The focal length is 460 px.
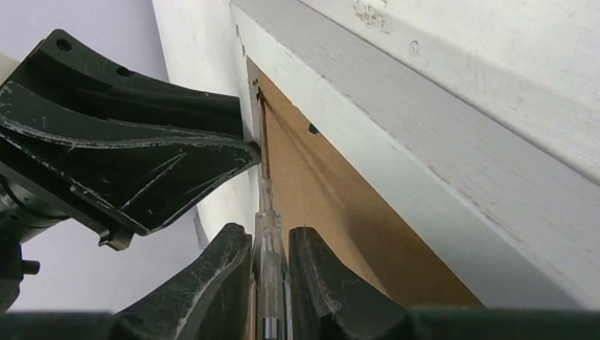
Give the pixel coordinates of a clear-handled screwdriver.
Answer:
(263,199)

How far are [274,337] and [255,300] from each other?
1.3cm

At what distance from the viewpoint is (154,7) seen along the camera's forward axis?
2.111 feet

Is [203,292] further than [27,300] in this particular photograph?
No

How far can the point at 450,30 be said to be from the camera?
0.369ft

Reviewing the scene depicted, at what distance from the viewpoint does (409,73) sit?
5.02 inches

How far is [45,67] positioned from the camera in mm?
221

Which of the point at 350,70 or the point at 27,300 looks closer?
the point at 350,70

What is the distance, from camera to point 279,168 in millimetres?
210

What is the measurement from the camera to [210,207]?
652mm

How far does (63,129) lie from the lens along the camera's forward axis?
0.20m

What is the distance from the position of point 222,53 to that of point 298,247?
25.0cm

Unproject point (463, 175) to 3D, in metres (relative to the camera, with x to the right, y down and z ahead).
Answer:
(0.032, 0.001, 0.090)

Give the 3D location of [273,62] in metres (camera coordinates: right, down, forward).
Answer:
(-0.010, -0.039, 0.163)

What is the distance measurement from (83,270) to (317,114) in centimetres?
86.2

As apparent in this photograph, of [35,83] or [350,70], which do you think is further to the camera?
[35,83]

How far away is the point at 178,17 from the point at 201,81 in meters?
0.09

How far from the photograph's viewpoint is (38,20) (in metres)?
0.64
